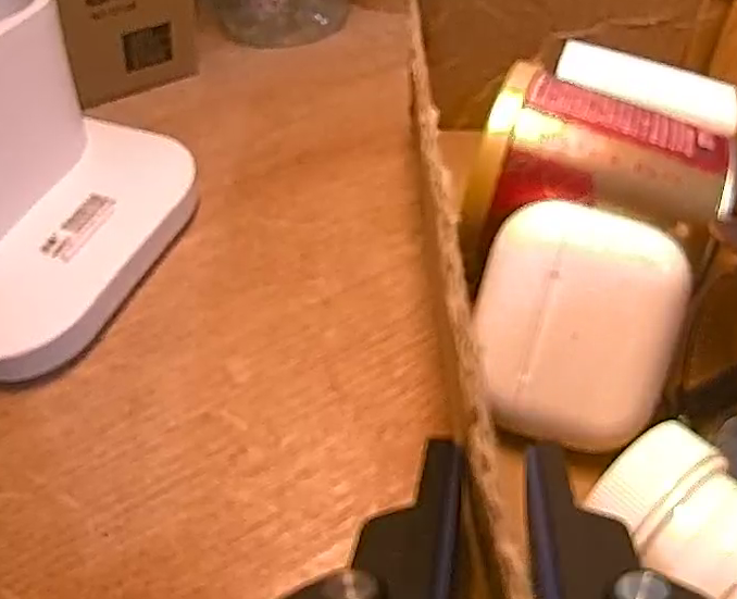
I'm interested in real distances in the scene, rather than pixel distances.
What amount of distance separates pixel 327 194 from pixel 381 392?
3.18 inches

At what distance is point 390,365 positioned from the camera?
0.17 metres

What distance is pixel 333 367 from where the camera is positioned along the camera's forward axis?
0.17m

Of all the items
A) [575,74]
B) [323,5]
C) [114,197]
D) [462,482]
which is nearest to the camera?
[462,482]

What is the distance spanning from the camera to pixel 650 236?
13.0 cm

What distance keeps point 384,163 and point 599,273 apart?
0.385ft

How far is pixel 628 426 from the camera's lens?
0.435ft

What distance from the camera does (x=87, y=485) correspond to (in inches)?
5.72

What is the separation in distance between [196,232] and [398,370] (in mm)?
82

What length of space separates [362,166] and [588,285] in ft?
0.39

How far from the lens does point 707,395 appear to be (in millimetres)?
142

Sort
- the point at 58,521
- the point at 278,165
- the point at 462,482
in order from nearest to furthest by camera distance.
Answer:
the point at 462,482 < the point at 58,521 < the point at 278,165

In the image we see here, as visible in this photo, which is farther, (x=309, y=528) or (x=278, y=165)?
(x=278, y=165)

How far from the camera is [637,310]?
12.8 cm

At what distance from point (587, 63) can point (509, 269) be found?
83mm

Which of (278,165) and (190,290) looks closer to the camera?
(190,290)

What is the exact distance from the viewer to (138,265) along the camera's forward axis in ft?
0.61

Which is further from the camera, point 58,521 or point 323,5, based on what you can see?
point 323,5

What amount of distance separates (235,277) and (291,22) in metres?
0.15

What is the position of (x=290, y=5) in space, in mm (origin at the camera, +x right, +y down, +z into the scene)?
(-39, -130, 277)

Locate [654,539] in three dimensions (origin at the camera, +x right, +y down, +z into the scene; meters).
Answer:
(0.048, 0.042, 0.103)

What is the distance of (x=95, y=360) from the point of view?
17.1cm

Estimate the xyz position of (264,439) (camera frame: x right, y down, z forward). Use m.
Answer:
(-0.025, 0.033, 0.156)
